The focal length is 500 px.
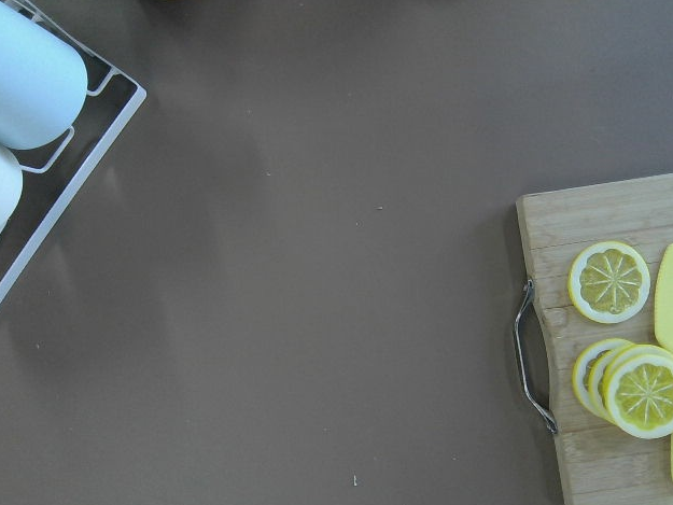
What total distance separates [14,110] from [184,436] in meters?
0.25

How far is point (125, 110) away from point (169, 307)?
157 mm

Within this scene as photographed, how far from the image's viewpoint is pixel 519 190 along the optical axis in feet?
1.26

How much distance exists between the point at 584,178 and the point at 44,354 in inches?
17.31

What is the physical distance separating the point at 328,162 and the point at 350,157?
0.02 m

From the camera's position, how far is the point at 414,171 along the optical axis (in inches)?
15.30

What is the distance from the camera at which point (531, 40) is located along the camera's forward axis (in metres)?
0.39

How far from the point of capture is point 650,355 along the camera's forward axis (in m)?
0.34

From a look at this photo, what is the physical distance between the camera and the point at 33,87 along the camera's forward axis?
283 mm

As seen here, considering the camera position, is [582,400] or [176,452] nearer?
[582,400]

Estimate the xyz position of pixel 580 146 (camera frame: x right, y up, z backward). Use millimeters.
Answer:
(188, 81, -385)

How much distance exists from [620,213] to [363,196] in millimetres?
189

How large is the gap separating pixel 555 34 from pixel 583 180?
0.12 meters

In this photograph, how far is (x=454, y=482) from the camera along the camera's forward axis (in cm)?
37.4

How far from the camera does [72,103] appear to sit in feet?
1.00

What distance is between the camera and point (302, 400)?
382 mm

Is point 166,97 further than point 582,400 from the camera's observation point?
Yes

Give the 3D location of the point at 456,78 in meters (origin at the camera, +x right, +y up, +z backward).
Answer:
(0.093, 0.136, -0.392)

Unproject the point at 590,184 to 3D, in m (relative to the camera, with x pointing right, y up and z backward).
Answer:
(0.195, 0.052, -0.383)

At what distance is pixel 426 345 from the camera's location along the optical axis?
1.249 feet

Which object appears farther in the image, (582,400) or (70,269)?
(70,269)
